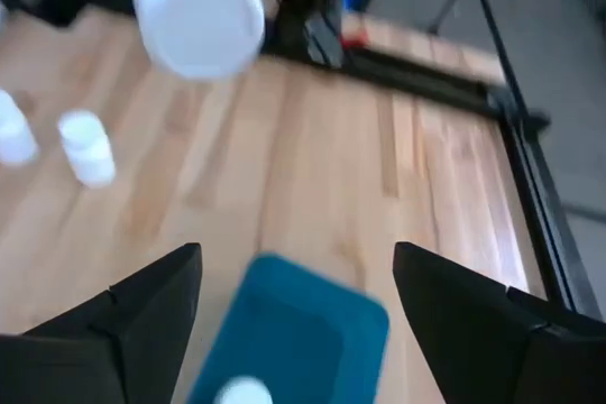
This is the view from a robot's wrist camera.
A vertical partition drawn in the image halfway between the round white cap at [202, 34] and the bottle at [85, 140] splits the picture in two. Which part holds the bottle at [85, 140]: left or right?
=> left
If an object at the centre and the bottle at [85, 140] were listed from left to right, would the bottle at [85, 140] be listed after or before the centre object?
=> before
